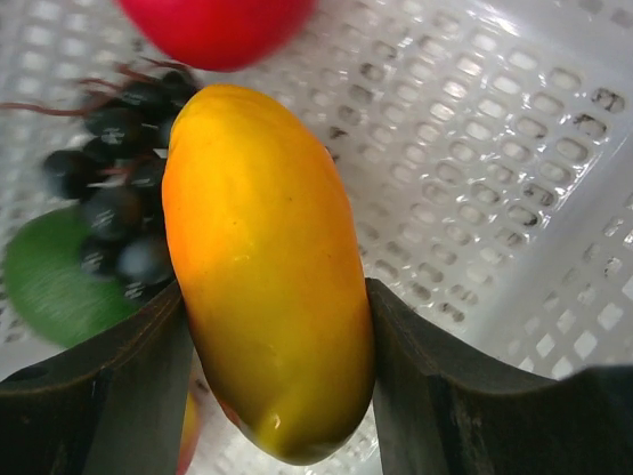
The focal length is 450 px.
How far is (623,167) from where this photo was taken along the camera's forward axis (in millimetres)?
154

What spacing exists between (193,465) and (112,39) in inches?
8.86

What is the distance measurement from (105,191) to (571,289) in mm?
177

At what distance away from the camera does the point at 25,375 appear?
0.243 feet

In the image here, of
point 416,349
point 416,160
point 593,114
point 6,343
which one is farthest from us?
point 6,343

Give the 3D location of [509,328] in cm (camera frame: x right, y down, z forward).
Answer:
(7.6, 3.6, 17.8)

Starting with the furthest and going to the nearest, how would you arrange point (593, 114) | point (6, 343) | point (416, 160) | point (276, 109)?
point (6, 343) → point (416, 160) → point (593, 114) → point (276, 109)

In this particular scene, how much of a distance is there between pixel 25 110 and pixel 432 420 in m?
0.20

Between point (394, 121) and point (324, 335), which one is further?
point (394, 121)

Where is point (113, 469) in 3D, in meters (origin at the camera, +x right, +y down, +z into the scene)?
(-0.035, 0.039, 0.075)

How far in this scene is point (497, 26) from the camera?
0.530 feet

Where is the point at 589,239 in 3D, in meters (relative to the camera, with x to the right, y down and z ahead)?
(0.097, 0.001, 0.162)

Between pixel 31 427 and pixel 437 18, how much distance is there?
17.5 centimetres

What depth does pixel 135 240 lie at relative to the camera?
16.5 cm

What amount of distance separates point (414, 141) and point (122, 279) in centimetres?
12.6

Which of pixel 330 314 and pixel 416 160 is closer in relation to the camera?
pixel 330 314

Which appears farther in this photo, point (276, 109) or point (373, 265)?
point (373, 265)

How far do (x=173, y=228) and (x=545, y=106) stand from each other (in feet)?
0.44

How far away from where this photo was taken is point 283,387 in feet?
0.33

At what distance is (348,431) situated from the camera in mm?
110

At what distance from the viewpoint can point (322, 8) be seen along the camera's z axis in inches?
7.16

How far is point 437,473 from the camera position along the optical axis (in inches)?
2.76

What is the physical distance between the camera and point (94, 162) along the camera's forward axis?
170 millimetres
